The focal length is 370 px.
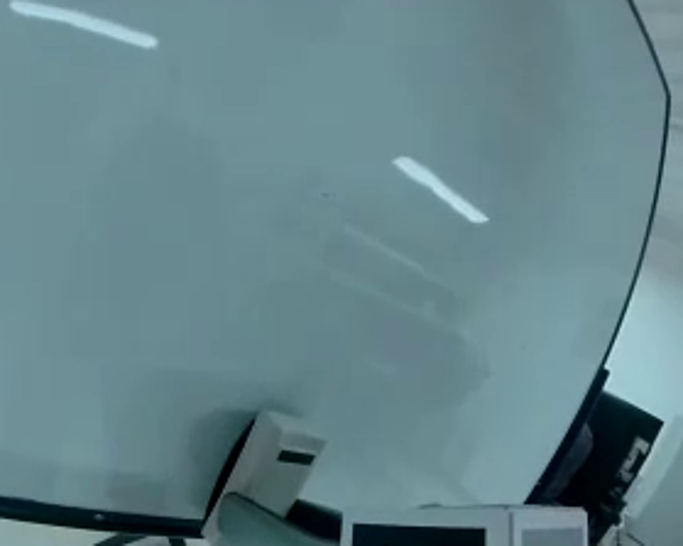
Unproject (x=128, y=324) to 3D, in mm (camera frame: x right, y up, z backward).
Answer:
(-119, -24, -186)

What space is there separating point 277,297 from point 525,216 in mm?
280

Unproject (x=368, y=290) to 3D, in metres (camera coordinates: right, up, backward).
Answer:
(0.020, -0.012, -0.282)

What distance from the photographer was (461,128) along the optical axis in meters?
0.319

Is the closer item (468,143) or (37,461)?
(37,461)

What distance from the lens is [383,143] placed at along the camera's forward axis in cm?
27.3

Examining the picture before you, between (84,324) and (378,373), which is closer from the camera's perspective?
(84,324)

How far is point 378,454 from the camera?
327mm

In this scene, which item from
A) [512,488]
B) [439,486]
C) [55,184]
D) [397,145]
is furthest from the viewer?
[512,488]

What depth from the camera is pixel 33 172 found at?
0.149m

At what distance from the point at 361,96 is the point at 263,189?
0.097 meters

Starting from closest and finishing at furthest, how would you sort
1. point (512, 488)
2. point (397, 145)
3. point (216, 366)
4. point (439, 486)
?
point (216, 366), point (397, 145), point (439, 486), point (512, 488)

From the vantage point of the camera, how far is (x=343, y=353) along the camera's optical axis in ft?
0.919

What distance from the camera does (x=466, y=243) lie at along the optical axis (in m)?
0.341

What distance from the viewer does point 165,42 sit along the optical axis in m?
0.183

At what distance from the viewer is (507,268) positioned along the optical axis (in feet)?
1.265

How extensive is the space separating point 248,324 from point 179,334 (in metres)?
0.045

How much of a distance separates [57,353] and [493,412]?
1.480 ft

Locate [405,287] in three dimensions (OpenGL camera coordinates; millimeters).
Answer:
(50, -11, -305)

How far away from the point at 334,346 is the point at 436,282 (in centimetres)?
10.9

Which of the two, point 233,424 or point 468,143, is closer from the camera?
point 233,424

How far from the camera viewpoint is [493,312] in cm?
38.4

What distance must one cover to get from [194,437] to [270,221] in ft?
0.497
